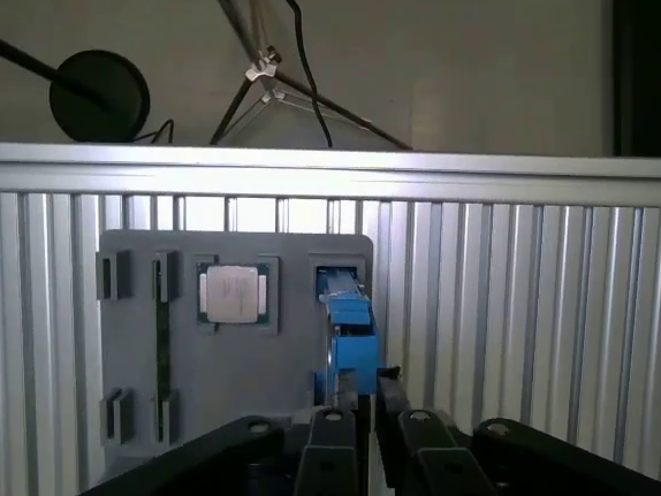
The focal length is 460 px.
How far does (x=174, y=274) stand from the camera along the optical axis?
0.34 metres

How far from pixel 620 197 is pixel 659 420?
18.6cm

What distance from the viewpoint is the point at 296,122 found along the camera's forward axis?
1.11 meters

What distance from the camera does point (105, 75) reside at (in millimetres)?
1124

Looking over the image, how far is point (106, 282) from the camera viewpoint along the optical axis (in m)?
0.33

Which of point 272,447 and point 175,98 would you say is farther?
point 175,98

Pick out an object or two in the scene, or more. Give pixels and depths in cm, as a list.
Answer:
- disk (348, 329): 20.2 cm

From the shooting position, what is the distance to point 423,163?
1.154 feet

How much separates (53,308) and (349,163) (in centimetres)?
25.7

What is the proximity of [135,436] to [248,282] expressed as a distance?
0.15 m

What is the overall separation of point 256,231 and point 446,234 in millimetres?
146

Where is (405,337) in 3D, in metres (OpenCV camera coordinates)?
(0.059, 0.071, 0.360)

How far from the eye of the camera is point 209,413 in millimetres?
353

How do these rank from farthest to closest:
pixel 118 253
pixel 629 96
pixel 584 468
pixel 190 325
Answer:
pixel 629 96, pixel 190 325, pixel 118 253, pixel 584 468

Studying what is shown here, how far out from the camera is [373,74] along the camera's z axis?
1.15m

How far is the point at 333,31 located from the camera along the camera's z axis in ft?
3.74

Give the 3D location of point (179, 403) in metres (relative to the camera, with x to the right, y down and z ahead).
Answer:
(-0.117, 0.121, 0.351)

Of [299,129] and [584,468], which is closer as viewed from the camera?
[584,468]
